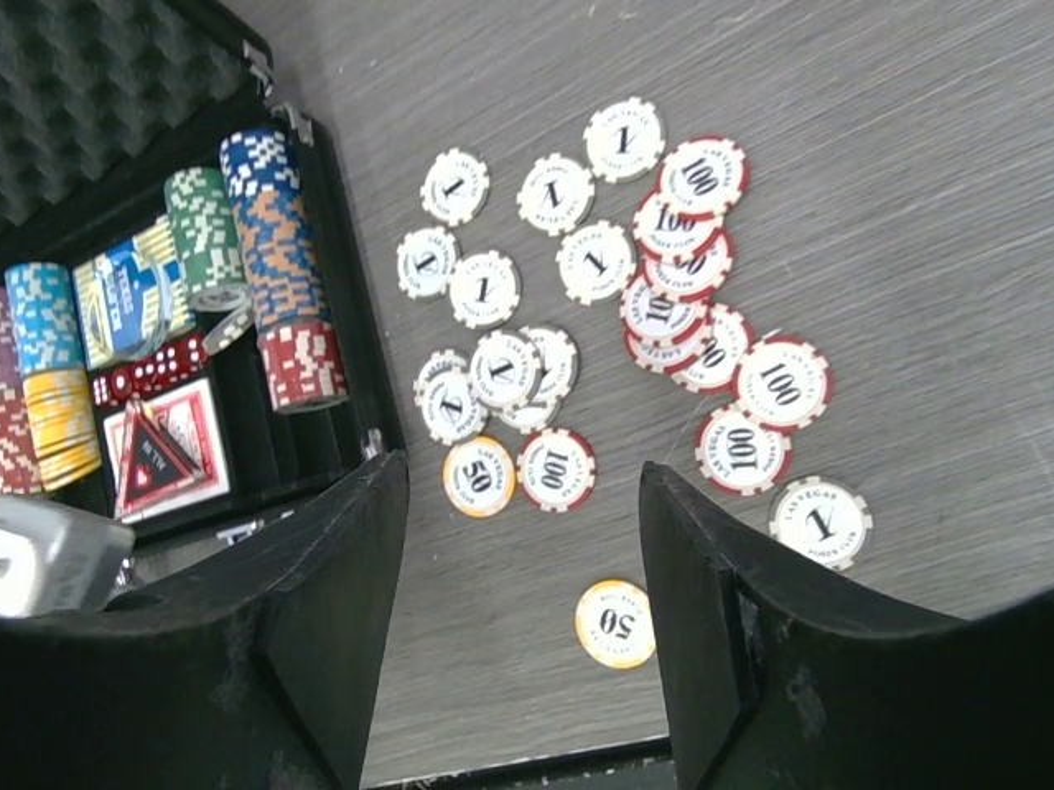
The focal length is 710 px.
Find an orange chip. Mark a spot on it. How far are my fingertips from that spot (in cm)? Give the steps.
Where the fingertips would meet: pixel (518, 478), depth ≈ 14.9 cm
Orange chip: pixel (615, 624), depth ≈ 32.8 cm
Ahead = object depth − fingertip depth = 32.8 − 14.9 = 17.9 cm
Right of the fingertips ≈ 4.1 cm
Down from the fingertips ≈ 8.8 cm
Distance = √(ahead² + right² + down²) = √(17.9² + 4.1² + 8.8²) = 20.4 cm
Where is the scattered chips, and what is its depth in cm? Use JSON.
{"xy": [662, 313], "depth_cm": 31.4}
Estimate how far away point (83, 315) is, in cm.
43.5
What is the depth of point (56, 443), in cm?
42.1
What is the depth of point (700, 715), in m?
0.091
